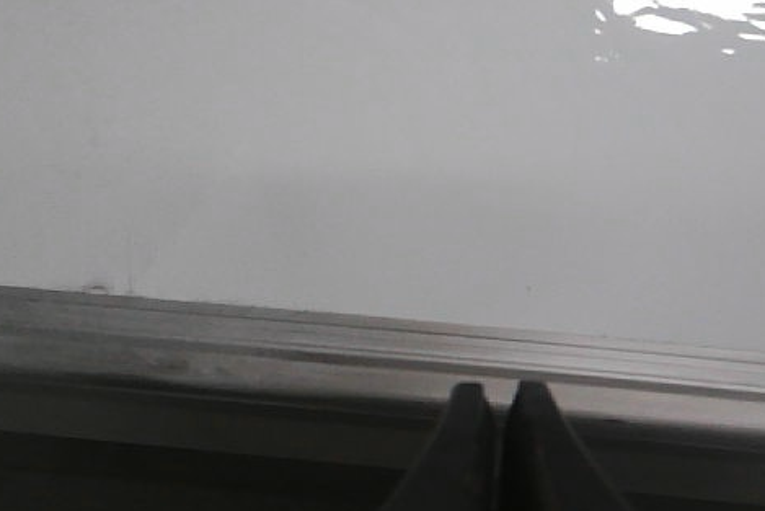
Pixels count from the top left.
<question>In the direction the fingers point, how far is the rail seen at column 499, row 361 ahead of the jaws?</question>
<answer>The forward offset of the rail seen at column 499, row 361 from the gripper's fingertips along the tool axis is 6.3 cm.</answer>
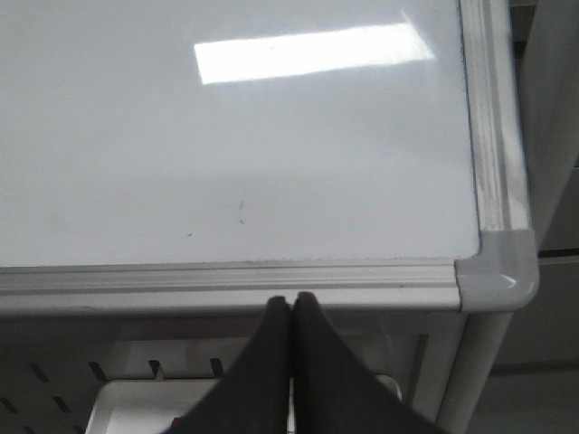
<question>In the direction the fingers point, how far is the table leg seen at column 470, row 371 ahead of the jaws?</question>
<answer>The forward offset of the table leg seen at column 470, row 371 from the gripper's fingertips along the tool axis is 12.2 cm.</answer>
